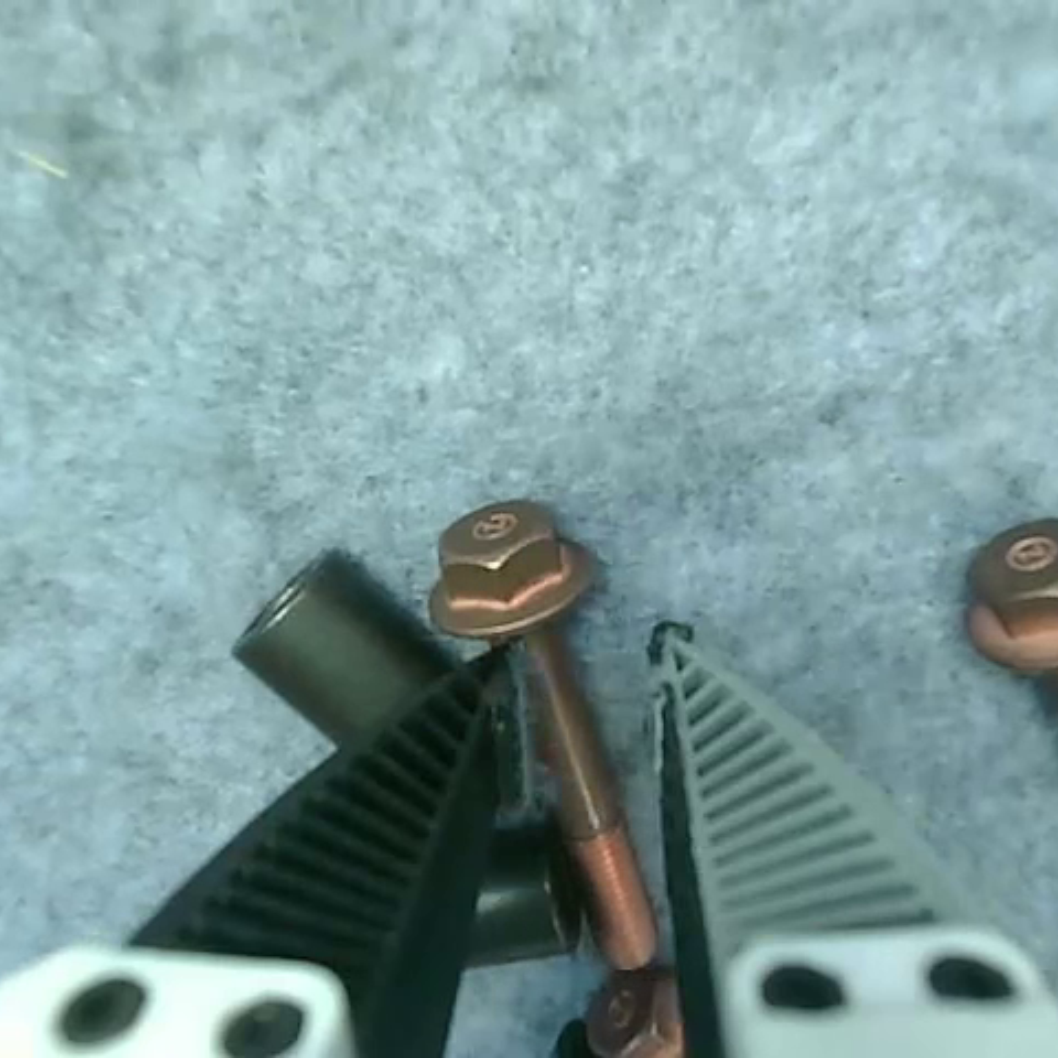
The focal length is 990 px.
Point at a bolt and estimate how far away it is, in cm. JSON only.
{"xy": [558, 730], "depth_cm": 12.5}
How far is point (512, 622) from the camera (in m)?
0.112
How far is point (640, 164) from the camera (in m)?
0.109
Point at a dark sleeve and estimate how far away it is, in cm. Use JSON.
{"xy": [331, 640], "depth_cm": 12.0}
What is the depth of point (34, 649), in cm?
13.7
